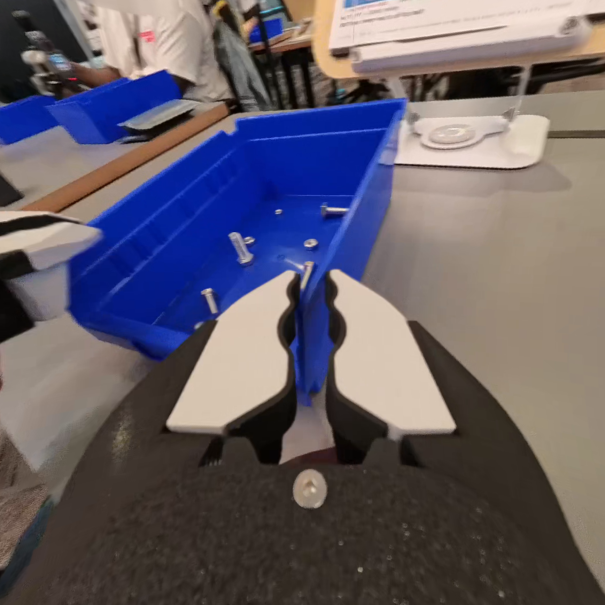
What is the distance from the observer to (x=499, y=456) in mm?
57

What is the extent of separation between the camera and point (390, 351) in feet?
0.27

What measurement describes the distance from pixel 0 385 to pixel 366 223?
0.28 meters

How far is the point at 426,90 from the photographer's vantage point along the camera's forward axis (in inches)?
64.87

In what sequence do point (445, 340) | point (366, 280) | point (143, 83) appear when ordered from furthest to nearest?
point (143, 83)
point (366, 280)
point (445, 340)

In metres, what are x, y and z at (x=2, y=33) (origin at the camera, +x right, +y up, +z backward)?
(-2.621, 2.365, -2.502)

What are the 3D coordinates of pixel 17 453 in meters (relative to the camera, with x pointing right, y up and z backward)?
(-0.485, -0.256, -0.508)

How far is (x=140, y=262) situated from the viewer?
0.884 ft

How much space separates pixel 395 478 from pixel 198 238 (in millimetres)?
318

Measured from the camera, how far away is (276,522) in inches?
1.82

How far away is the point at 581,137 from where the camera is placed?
338 mm

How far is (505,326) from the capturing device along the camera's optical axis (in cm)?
20.0

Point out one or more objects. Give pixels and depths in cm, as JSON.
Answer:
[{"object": "grey table", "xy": [522, 249], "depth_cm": 24.2}]

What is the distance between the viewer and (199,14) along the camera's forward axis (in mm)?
1000

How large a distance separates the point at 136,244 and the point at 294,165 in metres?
0.21

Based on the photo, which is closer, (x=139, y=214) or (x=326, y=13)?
(x=139, y=214)

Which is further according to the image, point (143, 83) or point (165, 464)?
point (143, 83)

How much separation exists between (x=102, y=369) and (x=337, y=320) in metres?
0.26
